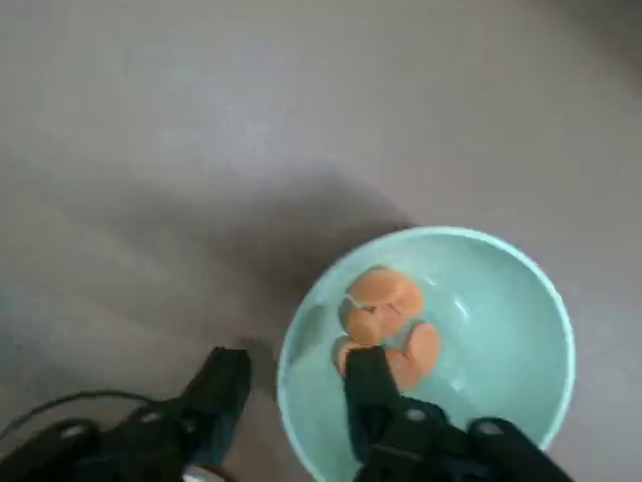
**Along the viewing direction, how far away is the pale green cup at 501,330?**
0.180 metres

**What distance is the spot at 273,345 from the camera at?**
0.195 metres

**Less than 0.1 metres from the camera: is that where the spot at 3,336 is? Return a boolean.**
False

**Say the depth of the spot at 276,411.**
0.200 metres

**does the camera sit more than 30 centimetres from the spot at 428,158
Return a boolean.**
False

